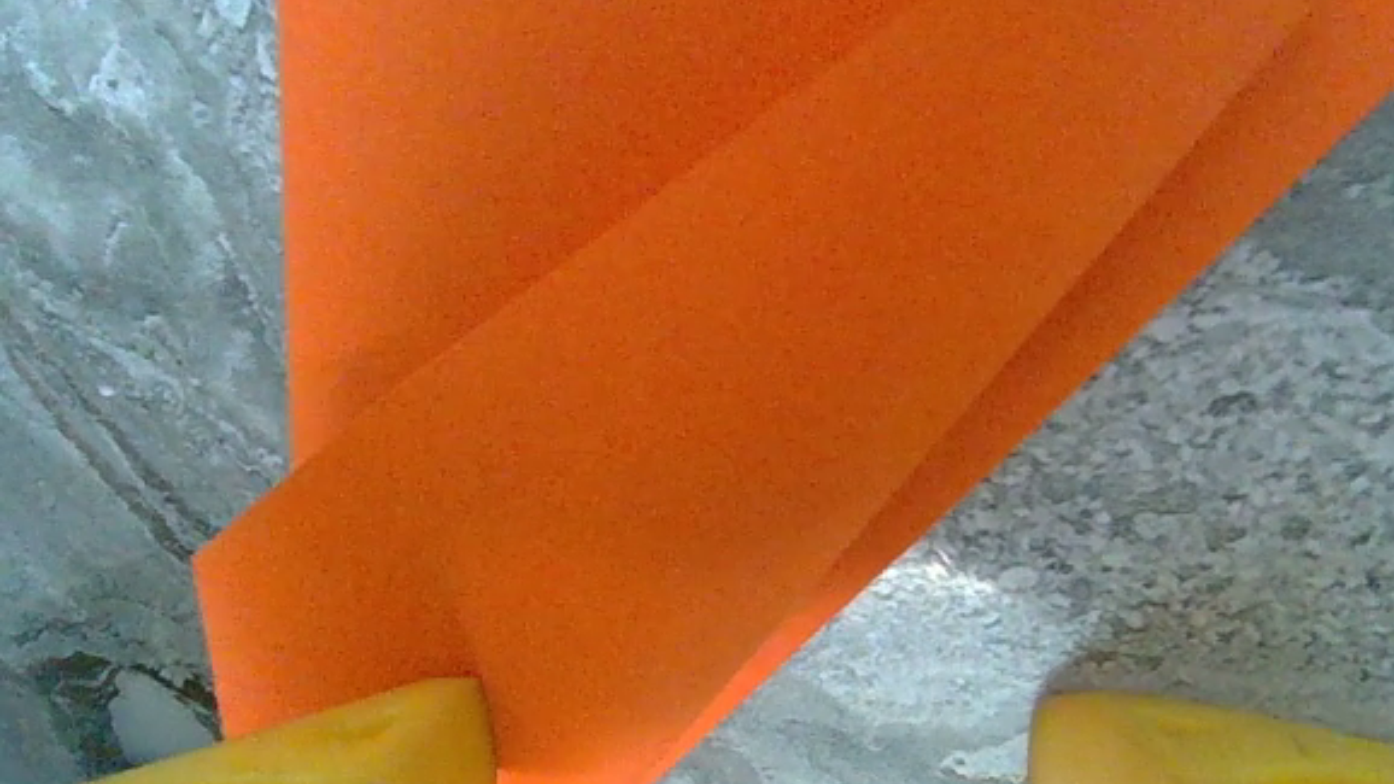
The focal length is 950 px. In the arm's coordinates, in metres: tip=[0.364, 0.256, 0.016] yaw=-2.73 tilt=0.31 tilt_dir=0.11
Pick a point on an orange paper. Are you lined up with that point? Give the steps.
Orange paper: at (741, 162)
Going straight down, the gripper lands at: (796, 692)
Offset right in the picture ≈ -0.001 m
Offset up in the picture ≈ 0.056 m
Picture right, in the arm's axes = (cos(yaw), sin(yaw)) = (cos(-2.73), sin(-2.73)) = (-0.916, -0.400)
Picture up, in the arm's axes = (-sin(yaw), cos(yaw)) = (0.400, -0.916)
Move = offset right * picture right + offset up * picture up = -0.001 * (-0.916, -0.400) + 0.056 * (0.400, -0.916) = (0.023, -0.051) m
New position = tip + move = (0.364, 0.256) + (0.023, -0.051) = (0.387, 0.205) m
Length of the move = sqrt(0.023^2 + (-0.051)^2) = 0.056 m
Lined up (within 0.02 m)? 0.056 >= 0.02, so no
